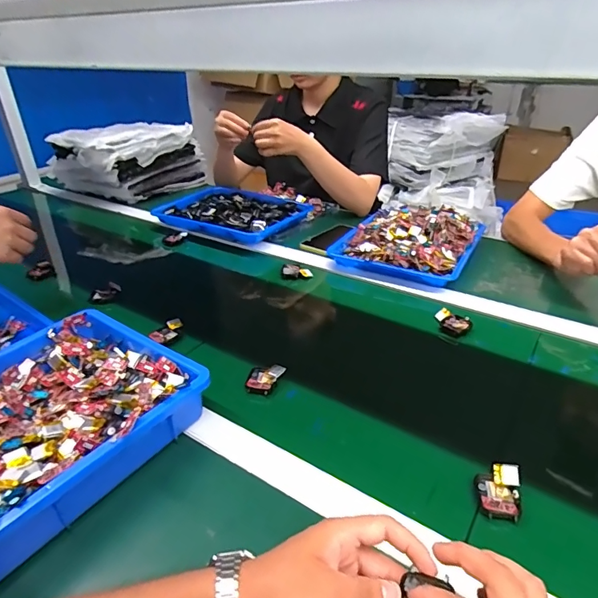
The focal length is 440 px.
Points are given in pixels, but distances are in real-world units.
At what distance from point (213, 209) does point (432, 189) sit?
84.3 cm

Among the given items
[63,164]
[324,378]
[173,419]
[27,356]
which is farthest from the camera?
[324,378]

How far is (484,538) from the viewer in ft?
1.29

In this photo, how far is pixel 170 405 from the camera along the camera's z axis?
445mm

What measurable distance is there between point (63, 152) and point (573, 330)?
3.879 feet

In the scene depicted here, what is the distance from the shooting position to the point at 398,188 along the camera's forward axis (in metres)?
1.57

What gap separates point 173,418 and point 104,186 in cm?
92.1

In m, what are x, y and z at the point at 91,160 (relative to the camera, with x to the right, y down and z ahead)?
(-0.512, -0.343, 1.092)

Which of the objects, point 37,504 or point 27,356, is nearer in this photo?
point 37,504

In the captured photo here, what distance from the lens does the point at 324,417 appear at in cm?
52.1

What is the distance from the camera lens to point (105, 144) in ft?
3.55

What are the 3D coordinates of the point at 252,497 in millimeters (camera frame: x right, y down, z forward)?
(-44, 189, 420)

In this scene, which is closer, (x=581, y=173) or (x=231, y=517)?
(x=231, y=517)

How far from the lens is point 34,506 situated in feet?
1.16

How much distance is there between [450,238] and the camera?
82.9 cm

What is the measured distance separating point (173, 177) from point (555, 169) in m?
0.95

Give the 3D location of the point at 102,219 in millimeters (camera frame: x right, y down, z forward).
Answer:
(-537, -218, 1213)

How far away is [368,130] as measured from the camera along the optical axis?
41.46 inches

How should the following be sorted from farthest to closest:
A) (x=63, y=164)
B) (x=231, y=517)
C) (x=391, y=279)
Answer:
(x=63, y=164) → (x=391, y=279) → (x=231, y=517)

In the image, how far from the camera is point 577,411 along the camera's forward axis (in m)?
0.94

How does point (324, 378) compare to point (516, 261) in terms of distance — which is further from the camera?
point (324, 378)

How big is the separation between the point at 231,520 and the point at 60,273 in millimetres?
1246

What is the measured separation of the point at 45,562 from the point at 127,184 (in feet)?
3.12
